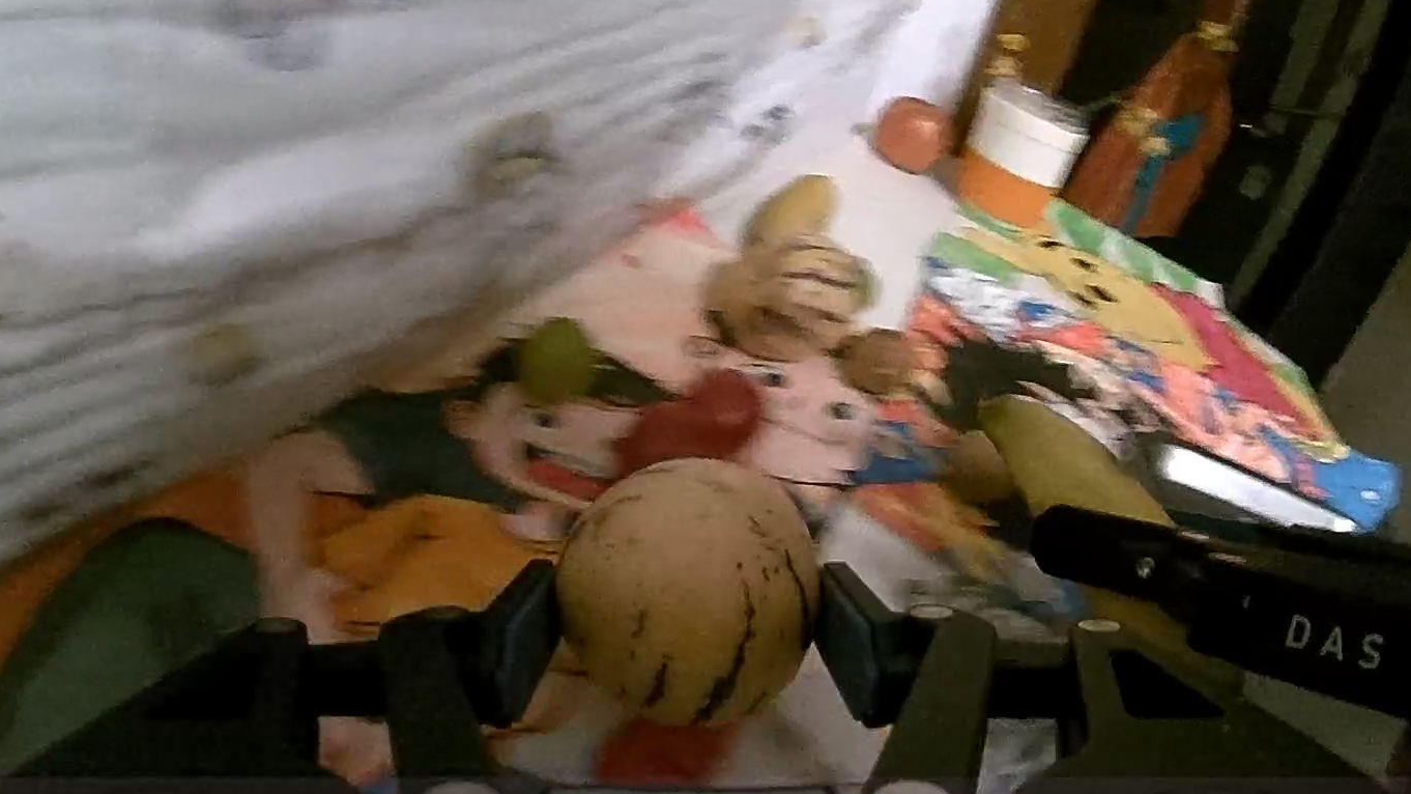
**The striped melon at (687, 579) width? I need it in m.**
0.048

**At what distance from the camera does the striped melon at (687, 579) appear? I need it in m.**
0.128

